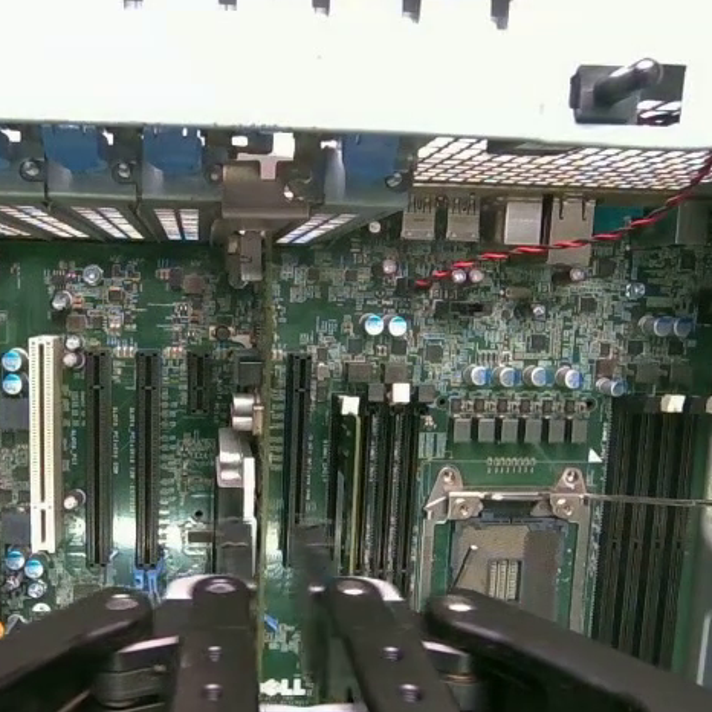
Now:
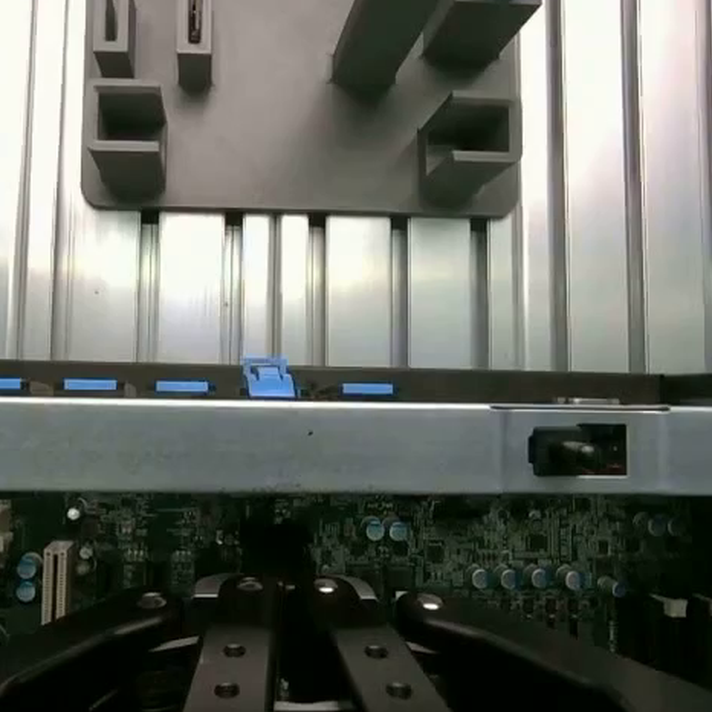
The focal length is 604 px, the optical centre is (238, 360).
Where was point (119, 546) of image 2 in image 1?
[108, 341]
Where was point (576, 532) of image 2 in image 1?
[580, 334]
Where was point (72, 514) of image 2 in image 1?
[57, 304]
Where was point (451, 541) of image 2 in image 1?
[451, 341]
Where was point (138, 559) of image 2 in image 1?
[127, 355]
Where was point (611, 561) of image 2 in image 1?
[612, 363]
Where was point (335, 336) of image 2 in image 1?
hidden
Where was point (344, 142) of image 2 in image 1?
out of view
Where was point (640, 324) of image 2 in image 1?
hidden
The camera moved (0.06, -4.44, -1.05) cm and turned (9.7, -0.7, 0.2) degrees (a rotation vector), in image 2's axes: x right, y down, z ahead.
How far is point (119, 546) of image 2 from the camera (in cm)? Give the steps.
Match in image 1: (108, 341)
Lens distortion: small
Without the rotation = (108, 341) rotated by (-9.7, 0.7, -0.2) degrees = (115, 444)
Disparity in y = 444 - 546 = -102 px
Pixels from centre = 444 - 360 = 84 px
Depth = (focal length * move down - pixels from centre * move ahead) / disparity = (604 * (-4.44) - 84 * (-1.05)) / (-102) = (-2681.76 - (-88.2)) / (-102) = -2593.56 / (-102) = 25.4 cm
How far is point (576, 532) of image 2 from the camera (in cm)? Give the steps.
Match in image 1: (580, 334)
Lens distortion: small
Without the rotation = (580, 334) rotated by (-9.7, 0.7, -0.2) degrees = (592, 436)
Disparity in y = 436 - 532 = -96 px
Pixels from centre = 436 - 360 = 76 px
Depth = (focal length * move down - pixels from centre * move ahead) / disparity = (604 * (-4.44) - 76 * (-1.05)) / (-96) = (-2681.76 - (-79.8)) / (-96) = -2601.96 / (-96) = 27.1 cm
